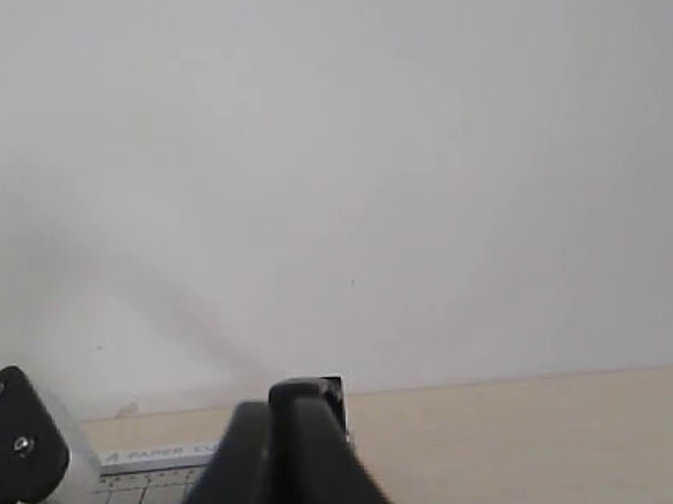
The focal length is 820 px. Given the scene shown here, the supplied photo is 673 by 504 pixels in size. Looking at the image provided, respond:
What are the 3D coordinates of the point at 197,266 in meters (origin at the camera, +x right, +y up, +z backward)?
(-0.113, -0.012, -0.662)

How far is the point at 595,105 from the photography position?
0.616m

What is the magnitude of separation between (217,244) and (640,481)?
34.4 centimetres

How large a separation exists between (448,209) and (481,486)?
20.8 cm

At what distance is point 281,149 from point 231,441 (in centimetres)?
53.9

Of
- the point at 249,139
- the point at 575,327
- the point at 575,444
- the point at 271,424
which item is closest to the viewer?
the point at 271,424

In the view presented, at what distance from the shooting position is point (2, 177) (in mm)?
640

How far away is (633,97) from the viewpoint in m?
0.613

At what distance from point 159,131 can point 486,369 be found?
1.073 feet

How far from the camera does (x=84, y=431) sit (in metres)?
0.690

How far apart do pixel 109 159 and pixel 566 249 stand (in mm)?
363

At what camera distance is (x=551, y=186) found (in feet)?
2.086

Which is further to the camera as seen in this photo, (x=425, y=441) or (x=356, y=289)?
(x=356, y=289)

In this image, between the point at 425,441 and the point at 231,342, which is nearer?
the point at 425,441

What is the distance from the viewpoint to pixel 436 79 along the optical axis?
0.610 metres

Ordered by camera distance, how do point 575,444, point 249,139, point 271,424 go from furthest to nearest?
point 249,139 > point 575,444 > point 271,424

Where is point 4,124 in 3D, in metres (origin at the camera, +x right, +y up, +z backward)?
(-0.258, 0.099, -0.626)

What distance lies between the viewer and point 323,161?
631 millimetres

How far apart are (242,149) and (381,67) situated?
0.398 feet

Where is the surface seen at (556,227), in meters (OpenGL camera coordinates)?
(0.169, 0.019, -0.647)

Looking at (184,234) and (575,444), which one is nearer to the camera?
(575,444)

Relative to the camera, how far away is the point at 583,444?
586mm

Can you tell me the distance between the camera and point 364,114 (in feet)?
2.032
